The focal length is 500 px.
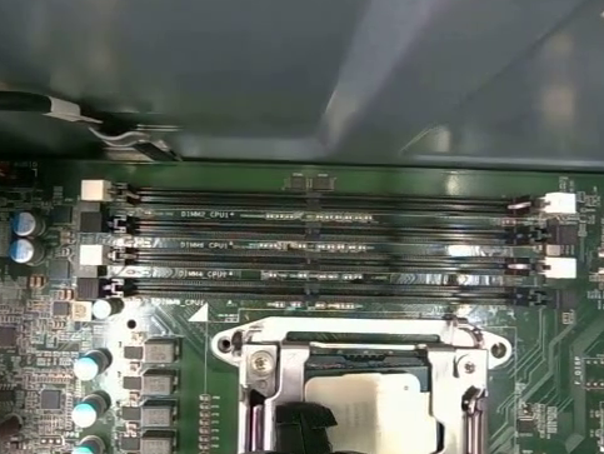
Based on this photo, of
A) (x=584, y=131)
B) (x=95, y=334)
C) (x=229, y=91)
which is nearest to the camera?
(x=229, y=91)

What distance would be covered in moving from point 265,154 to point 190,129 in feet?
0.095

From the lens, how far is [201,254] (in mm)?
167

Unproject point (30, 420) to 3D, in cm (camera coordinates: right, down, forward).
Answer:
(-9.2, 6.6, 15.9)

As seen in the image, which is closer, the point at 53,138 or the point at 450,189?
the point at 53,138

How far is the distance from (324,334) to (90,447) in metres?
0.085

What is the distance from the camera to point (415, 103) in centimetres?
11.7

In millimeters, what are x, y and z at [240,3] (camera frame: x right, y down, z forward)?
(-10, -35, 79)

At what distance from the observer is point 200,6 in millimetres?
80

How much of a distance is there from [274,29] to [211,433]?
13.2cm

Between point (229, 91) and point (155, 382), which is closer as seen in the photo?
point (229, 91)

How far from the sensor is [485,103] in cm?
11.6

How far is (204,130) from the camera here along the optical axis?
15.4 cm

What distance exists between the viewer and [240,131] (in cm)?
15.3

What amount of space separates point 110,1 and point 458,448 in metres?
0.162

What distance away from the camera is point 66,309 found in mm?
162

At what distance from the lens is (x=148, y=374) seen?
0.158 metres

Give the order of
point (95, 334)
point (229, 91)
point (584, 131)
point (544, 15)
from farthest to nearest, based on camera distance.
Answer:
point (95, 334), point (584, 131), point (229, 91), point (544, 15)

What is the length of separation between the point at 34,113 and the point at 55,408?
0.099 meters

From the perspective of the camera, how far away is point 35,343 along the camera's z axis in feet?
0.529

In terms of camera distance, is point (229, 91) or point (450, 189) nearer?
point (229, 91)

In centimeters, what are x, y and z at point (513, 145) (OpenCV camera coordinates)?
(6.4, -2.5, 15.5)

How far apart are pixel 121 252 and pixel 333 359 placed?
7.8 centimetres
